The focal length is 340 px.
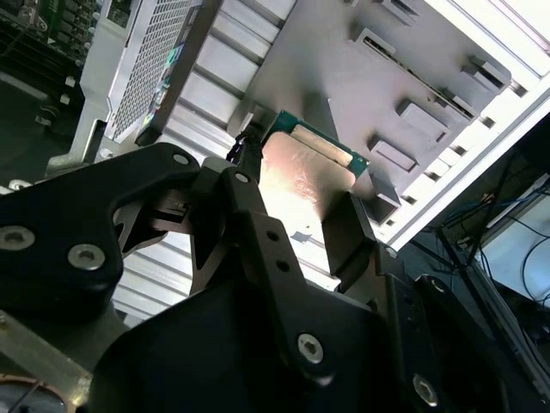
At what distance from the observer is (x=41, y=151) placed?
28.9cm

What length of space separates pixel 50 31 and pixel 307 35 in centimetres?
24.0

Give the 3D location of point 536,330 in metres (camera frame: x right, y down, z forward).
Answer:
(1.320, 0.637, 1.690)

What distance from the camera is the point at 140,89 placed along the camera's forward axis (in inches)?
10.00

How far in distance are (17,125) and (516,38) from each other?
18.26 inches

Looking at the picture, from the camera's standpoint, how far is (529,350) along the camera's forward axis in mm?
1035

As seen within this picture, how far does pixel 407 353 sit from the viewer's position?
0.250 feet

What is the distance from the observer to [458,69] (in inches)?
12.93

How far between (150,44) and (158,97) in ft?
0.36

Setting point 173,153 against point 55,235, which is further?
point 173,153

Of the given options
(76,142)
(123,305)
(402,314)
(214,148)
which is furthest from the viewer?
(123,305)

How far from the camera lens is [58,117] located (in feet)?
1.09

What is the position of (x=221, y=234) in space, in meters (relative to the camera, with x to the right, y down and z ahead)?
(-0.017, 0.010, 0.108)

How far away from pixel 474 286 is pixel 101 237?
1.22 m

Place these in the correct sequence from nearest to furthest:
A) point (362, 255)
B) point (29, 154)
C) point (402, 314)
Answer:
1. point (402, 314)
2. point (362, 255)
3. point (29, 154)

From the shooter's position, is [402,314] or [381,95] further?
[381,95]

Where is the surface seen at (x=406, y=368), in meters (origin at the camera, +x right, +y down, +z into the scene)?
(0.028, 0.035, 0.072)

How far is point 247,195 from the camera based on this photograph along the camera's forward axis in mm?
107

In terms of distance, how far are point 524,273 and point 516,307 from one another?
34.0cm

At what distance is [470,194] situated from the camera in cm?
134.6

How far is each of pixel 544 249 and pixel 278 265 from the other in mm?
1646

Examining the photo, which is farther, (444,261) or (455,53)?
(444,261)

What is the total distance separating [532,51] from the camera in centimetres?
32.2
